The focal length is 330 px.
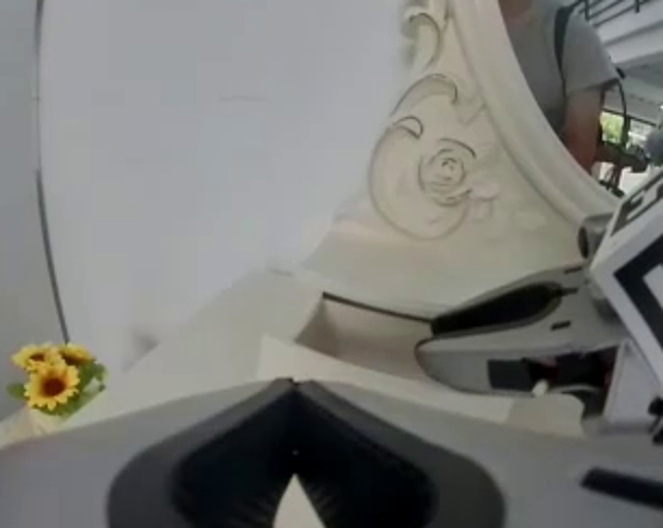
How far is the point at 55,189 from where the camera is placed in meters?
0.658

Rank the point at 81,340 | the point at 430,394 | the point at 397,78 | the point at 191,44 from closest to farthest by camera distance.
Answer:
the point at 430,394
the point at 397,78
the point at 191,44
the point at 81,340

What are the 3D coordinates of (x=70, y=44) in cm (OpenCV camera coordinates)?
(-58.6, -48.5, 49.8)

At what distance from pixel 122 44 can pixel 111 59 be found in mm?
43

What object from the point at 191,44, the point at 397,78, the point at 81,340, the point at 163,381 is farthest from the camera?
the point at 81,340

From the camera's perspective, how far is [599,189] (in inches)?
11.88

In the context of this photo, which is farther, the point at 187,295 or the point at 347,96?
the point at 187,295

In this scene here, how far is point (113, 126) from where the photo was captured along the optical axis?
53.7cm

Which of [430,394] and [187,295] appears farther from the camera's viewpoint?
[187,295]

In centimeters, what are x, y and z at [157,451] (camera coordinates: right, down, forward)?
(-3.7, 4.2, 6.2)

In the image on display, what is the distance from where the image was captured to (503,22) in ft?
0.852

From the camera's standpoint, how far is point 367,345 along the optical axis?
31.2 cm

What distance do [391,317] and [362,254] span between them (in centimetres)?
8.2

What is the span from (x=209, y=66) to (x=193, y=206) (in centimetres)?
24.6

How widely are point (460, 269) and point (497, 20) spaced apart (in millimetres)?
262

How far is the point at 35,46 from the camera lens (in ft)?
1.704

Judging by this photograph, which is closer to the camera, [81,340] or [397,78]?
[397,78]

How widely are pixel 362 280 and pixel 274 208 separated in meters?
0.262

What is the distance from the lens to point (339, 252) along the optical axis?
344 mm

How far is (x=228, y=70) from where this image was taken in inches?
17.21

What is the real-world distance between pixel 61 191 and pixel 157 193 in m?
0.361

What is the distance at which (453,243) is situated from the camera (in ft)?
1.215

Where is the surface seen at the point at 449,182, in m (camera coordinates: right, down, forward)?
(0.124, -0.082, 0.326)
